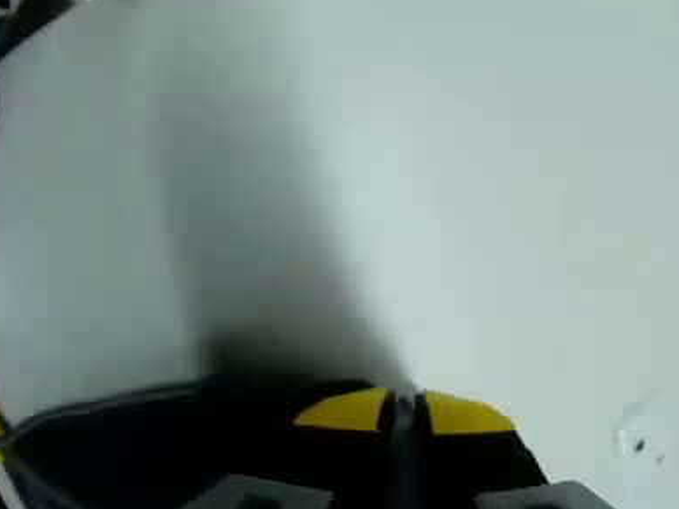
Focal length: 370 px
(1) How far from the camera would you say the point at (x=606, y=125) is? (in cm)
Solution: That's 19.8 cm.
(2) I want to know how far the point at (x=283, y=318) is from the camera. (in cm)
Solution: Roughly 19.2 cm.
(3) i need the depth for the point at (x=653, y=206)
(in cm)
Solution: Approximately 19.3 cm.
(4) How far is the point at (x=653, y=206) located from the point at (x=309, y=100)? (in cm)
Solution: roughly 24.6 cm
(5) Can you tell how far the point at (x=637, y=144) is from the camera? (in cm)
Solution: I'd estimate 19.7 cm.
